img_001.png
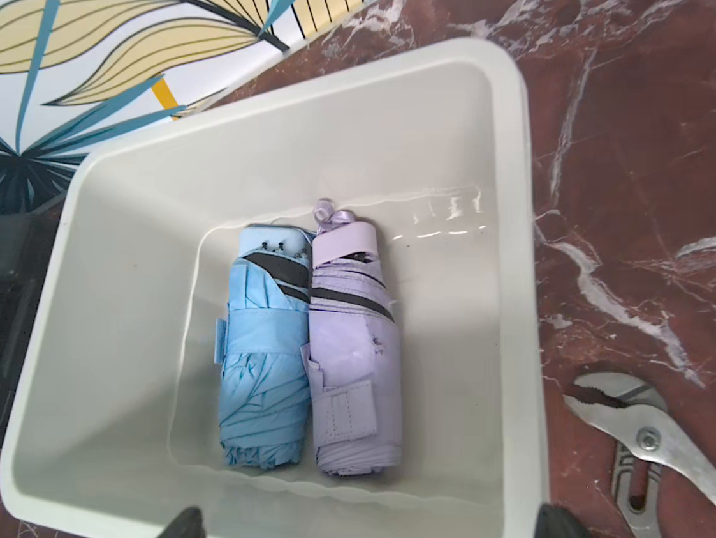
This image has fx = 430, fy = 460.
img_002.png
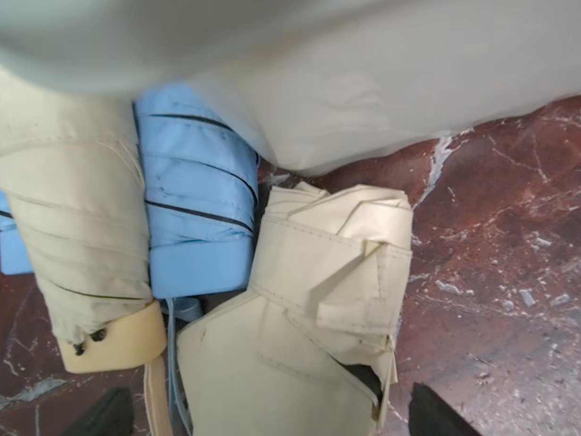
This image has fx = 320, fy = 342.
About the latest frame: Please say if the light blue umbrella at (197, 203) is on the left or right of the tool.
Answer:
left
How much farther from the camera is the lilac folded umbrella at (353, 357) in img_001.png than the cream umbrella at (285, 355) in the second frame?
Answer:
166 mm
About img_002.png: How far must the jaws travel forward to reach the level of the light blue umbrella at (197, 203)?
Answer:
73 mm
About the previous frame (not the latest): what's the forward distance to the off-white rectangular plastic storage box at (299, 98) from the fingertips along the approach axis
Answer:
181 mm
